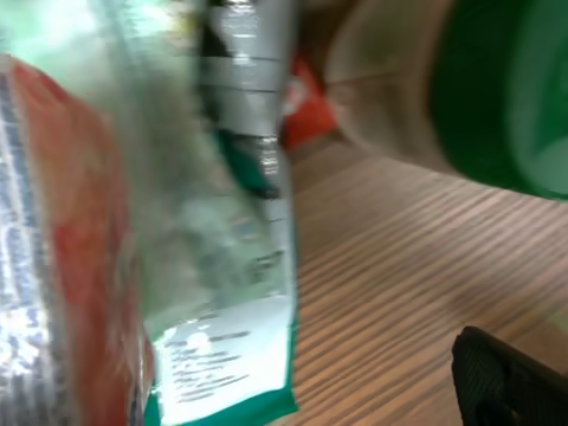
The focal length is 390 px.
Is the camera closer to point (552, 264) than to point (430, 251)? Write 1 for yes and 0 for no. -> 0
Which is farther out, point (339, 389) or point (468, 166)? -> point (339, 389)
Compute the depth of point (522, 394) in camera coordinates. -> 7.2 cm
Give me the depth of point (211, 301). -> 12.3 cm
